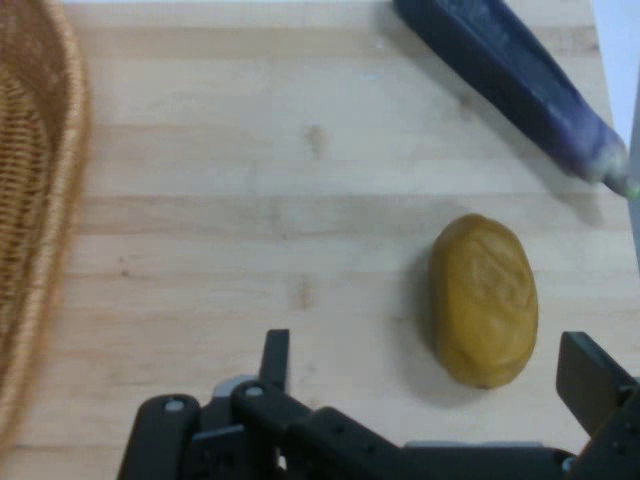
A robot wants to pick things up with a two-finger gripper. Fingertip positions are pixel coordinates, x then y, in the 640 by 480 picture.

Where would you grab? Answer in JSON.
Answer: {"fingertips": [[409, 342], [536, 264]]}

